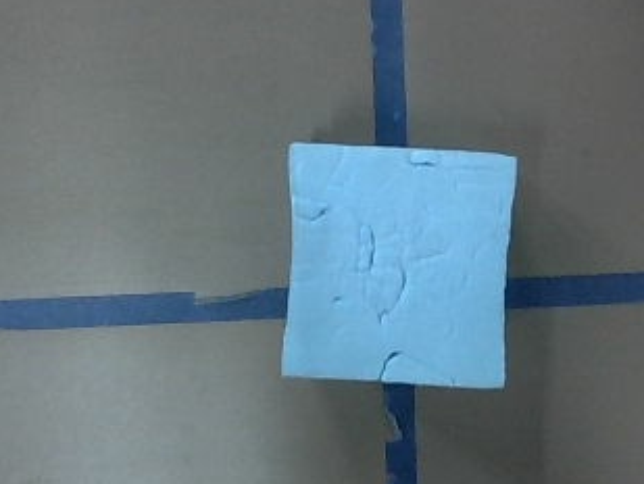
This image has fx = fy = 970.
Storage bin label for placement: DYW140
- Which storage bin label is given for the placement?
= DYW140
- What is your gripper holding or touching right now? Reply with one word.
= Nothing
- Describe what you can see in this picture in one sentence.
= A light blue, roughly square slab with a creased, dented surface sits on a grey surface, over the spot where strips of dark blue tape would cross.
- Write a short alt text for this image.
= A light blue square slab lying over crossed blue tape on a grey surface.
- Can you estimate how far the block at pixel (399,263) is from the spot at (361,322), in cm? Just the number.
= 1.8
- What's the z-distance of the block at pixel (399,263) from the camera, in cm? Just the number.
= 24.5
